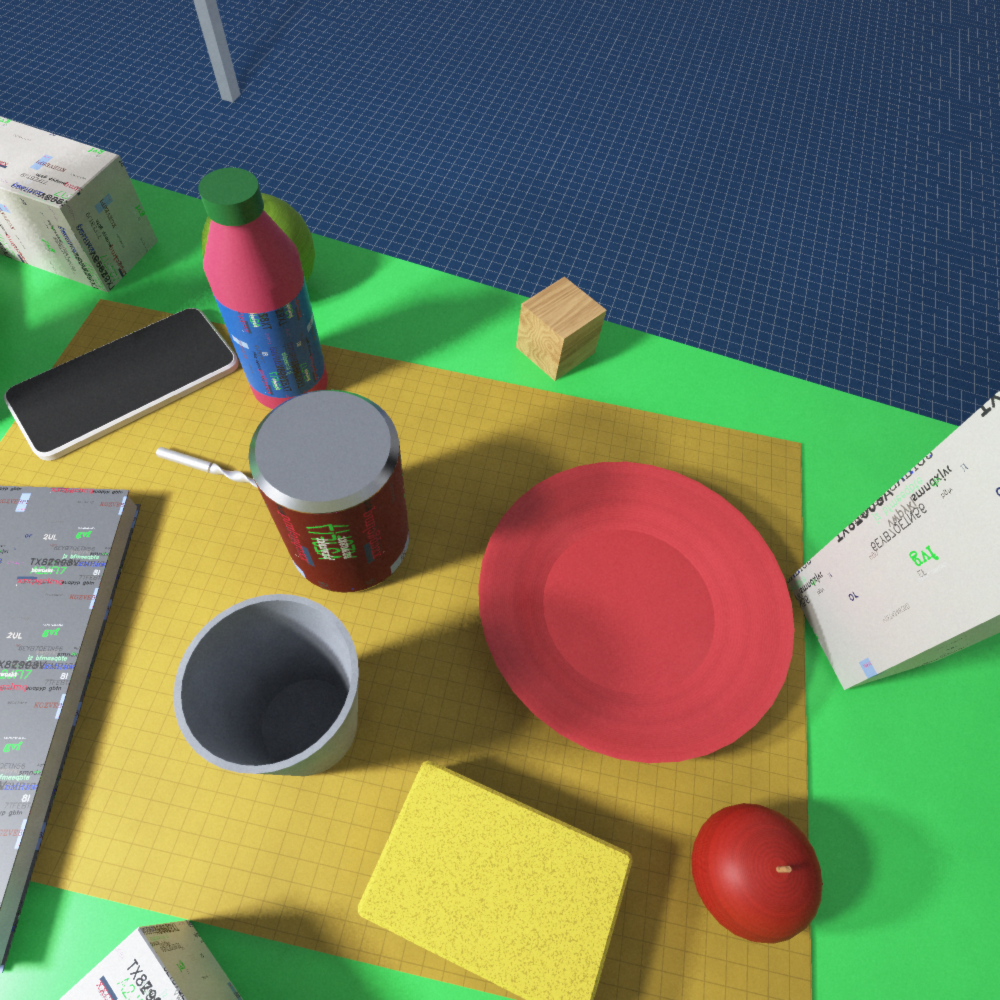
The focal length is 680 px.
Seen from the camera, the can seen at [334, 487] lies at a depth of 33cm.
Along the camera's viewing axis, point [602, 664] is 40cm out.
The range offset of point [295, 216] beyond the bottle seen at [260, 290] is 11cm.
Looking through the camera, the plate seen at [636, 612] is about 42cm away.
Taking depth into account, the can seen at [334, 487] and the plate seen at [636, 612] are 20cm apart.
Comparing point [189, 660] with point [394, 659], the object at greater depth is point [394, 659].
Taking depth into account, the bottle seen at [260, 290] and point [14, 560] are 21cm apart.
